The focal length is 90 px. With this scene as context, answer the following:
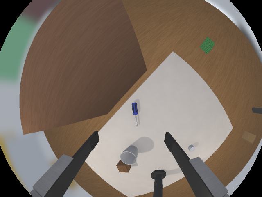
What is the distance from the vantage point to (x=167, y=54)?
1.223m

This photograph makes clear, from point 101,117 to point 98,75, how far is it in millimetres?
1114

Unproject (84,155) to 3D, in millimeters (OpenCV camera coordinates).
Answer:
(-56, 69, 78)

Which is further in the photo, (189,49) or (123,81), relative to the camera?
(189,49)

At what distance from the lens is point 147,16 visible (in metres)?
1.302

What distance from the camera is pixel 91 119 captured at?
1.593 m

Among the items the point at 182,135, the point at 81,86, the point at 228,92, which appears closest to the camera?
the point at 182,135

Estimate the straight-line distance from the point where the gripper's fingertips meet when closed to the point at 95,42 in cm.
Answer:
45.5

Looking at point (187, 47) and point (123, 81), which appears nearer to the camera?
point (123, 81)

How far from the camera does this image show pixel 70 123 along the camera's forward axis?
2.308 ft

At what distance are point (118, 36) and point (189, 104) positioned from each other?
538mm

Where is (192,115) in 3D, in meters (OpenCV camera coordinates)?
(0.292, 0.083, 0.335)

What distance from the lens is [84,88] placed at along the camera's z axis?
1.829ft

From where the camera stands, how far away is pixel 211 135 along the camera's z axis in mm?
293

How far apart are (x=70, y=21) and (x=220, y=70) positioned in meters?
2.056

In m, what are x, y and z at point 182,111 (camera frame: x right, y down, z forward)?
(0.241, 0.062, 0.349)

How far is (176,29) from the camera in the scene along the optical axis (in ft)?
3.777

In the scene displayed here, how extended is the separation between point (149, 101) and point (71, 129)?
7.599ft

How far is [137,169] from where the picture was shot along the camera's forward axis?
15.73 inches

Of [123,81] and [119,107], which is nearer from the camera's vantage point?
[123,81]

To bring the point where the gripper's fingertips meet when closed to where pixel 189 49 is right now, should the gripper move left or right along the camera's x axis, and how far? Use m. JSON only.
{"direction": "right", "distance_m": 1.032}

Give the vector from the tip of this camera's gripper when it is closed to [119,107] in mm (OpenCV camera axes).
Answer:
(-196, 91, 1301)

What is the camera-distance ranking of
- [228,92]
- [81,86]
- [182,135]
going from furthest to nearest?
1. [228,92]
2. [81,86]
3. [182,135]

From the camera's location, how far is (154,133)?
1.253ft

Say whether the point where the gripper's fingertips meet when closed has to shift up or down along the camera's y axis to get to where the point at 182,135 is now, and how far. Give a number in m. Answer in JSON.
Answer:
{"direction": "down", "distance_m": 0.117}

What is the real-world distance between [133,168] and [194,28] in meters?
2.396

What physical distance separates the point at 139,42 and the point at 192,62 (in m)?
1.000
